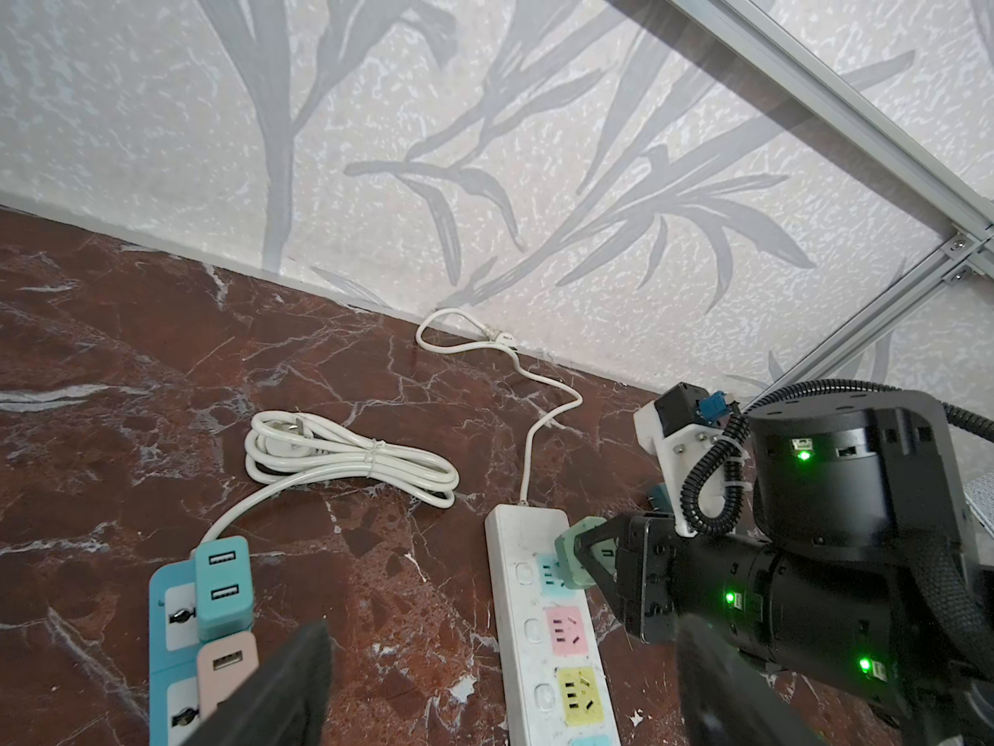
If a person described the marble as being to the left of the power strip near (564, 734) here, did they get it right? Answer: yes
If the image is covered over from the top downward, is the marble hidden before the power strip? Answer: yes
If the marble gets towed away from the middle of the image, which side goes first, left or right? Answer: left
